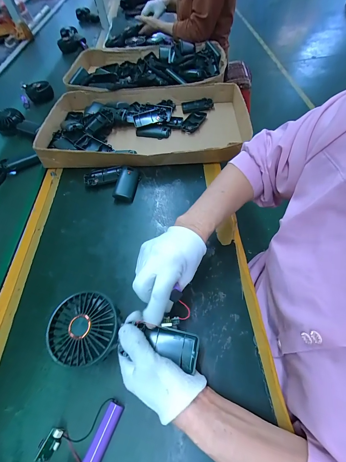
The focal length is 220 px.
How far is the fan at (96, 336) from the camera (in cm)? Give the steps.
Endpoints: (46, 329), (199, 339)
Actual span ≈ 19.2 cm
Span in pixels = √((199 − 46)² + (339 − 329)²) = 153 px
Depth = focal length × actual span / span in pixels = 220 × 19.2 / 153 = 27.6 cm
